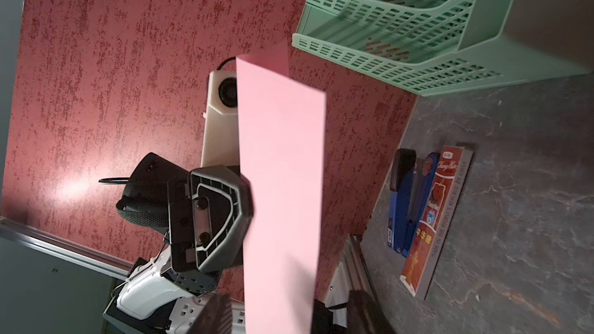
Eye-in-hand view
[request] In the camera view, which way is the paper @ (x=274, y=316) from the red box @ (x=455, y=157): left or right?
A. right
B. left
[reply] B. left
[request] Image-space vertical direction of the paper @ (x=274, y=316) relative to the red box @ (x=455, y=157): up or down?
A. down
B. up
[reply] A. down
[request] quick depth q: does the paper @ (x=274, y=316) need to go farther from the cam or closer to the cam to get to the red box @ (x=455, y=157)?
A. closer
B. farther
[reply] B. farther
